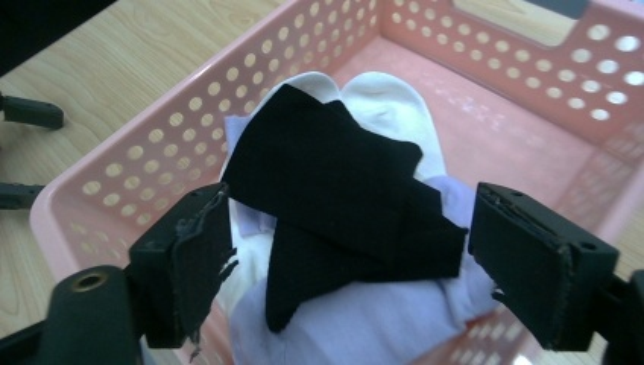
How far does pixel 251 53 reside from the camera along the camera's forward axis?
21.1 centimetres

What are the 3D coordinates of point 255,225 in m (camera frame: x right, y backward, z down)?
(-0.043, -0.221, 0.029)

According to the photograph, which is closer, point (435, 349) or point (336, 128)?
point (435, 349)

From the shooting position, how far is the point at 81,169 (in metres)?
0.17

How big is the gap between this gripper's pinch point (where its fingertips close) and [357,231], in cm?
7.1

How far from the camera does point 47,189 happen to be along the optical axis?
0.555 ft

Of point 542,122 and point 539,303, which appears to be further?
point 542,122

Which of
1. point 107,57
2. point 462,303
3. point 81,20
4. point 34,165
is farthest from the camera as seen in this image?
point 81,20

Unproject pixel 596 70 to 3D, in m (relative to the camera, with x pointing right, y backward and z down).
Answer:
(0.166, -0.198, -0.068)

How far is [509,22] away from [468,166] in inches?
6.16

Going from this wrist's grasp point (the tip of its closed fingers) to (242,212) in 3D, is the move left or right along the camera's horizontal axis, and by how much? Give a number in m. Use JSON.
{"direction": "left", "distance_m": 0.062}

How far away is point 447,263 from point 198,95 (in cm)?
17.3

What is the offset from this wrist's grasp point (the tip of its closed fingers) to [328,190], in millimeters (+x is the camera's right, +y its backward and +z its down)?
(-4, -82, -4)

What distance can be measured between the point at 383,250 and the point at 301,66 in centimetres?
15.2

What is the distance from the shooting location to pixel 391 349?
17.7 cm

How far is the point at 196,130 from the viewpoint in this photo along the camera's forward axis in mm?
212

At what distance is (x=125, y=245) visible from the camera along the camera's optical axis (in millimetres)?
201

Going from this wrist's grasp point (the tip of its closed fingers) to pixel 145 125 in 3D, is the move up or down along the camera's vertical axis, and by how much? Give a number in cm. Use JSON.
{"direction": "up", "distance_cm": 4.1}

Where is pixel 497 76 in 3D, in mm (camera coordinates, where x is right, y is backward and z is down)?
(133, -246, -80)

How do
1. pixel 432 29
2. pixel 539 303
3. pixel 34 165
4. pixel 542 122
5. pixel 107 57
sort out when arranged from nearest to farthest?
pixel 539 303, pixel 542 122, pixel 432 29, pixel 34 165, pixel 107 57

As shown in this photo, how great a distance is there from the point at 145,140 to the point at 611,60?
0.27 metres

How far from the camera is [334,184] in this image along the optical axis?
0.642 feet

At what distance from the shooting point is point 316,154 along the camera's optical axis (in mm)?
204

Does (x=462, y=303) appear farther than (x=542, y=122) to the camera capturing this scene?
No

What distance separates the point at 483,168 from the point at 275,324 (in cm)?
17.2

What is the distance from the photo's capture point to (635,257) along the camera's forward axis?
194 mm

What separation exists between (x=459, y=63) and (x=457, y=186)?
4.28 inches
